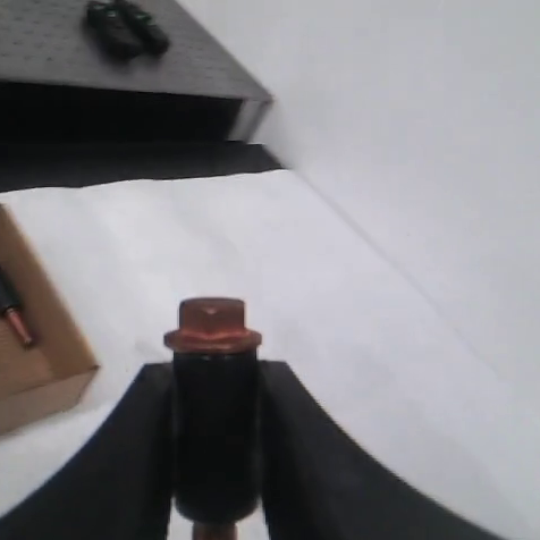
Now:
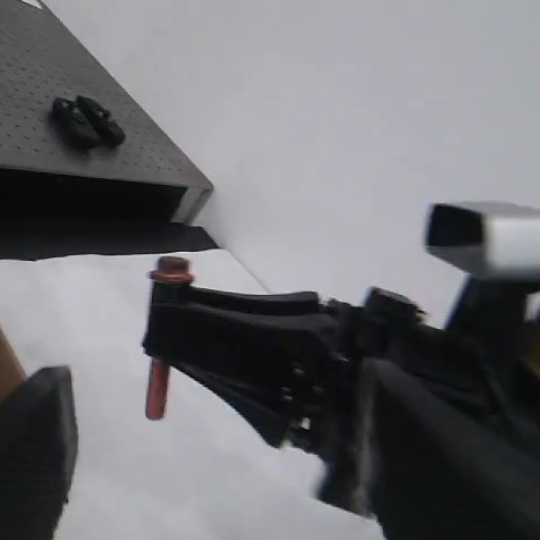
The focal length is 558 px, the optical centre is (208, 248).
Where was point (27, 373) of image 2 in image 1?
[81, 317]
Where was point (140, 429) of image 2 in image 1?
hidden
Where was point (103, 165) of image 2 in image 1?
[147, 76]
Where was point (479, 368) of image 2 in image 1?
moved
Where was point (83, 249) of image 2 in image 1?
[132, 174]
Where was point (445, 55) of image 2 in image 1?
out of view
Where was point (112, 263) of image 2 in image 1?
[166, 189]
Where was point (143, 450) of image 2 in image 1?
hidden
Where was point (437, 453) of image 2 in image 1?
on the gripper
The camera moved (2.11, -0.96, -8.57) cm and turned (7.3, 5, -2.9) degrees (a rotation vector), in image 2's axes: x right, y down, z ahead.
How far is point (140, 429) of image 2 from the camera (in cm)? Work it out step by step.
Match in image 1: hidden, so can't triangulate
Depth ≈ 51.8 cm
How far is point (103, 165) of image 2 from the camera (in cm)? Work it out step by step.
Match in image 1: (147, 76)
Lens distortion: small
Corrected for the turn = (147, 76) rotated by (-7.3, -5, 2.9) degrees = (107, 146)
Parallax in y = 146 - 165 = -19 px
Pixels from centre = 146 - 248 = -102 px
Depth = (focal length · move down - pixels from centre · move ahead) / parallax = (558 · (-0.96) - (-102) · (-8.57)) / (-19) = (-535.68 - 874.14) / (-19) = -1409.82 / (-19) = 74.2 cm
